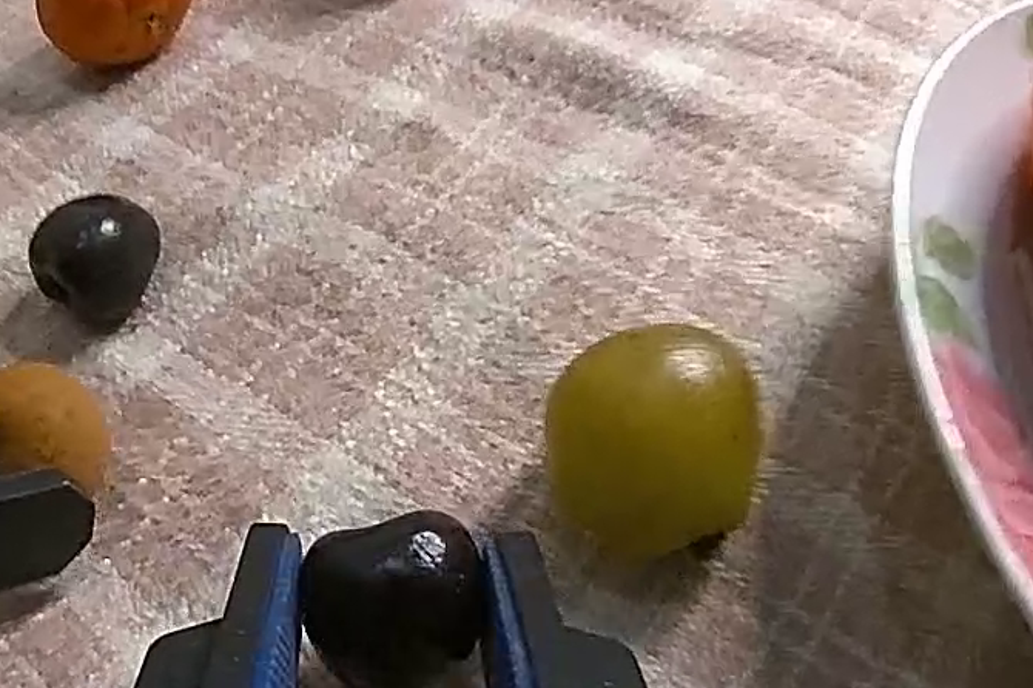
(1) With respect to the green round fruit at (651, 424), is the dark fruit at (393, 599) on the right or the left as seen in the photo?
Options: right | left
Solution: left
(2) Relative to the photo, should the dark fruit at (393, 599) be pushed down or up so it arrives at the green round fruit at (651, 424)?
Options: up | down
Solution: up
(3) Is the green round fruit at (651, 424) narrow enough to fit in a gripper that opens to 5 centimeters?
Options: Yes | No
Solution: Yes
